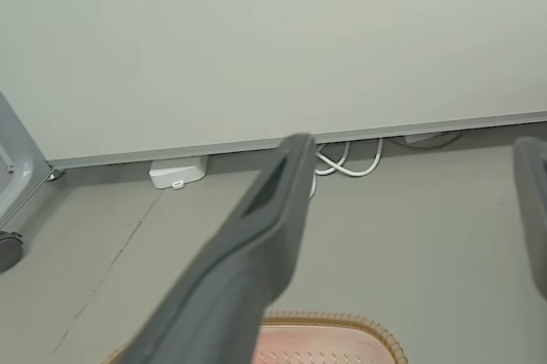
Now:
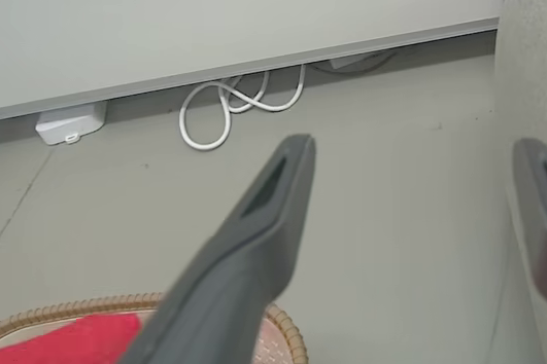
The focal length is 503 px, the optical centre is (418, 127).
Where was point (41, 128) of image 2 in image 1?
[153, 173]
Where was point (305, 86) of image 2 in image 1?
[382, 157]
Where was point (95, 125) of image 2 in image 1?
[198, 175]
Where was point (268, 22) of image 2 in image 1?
[360, 99]
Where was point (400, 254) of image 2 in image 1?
[464, 312]
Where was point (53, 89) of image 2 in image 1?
[166, 140]
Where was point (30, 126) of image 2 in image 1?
[142, 172]
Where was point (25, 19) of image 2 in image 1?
[164, 82]
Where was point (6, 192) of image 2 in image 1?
[119, 226]
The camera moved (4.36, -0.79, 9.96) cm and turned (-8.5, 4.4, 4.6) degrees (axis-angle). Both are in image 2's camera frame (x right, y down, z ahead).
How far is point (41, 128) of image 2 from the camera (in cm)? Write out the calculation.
Same point in image 1: (153, 173)
Lens distortion: too large to triangulate
Estimated depth ≈ 76.8 cm
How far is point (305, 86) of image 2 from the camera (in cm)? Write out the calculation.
Same point in image 1: (382, 157)
Lens distortion: small
Without the rotation = (382, 157) rotated by (8.5, -4.4, -4.6) degrees = (342, 87)
Shift in x = 342 - 305 = 37 px
Pixels from centre = 342 - 418 = -76 px
Depth = (focal length * move right - pixels from centre * move ahead) / shift = (503 * 4.36 - (-76) * 9.96) / 37 = (2193.08 - (-756.96)) / 37 = 2950.04 / 37 = 79.7 cm
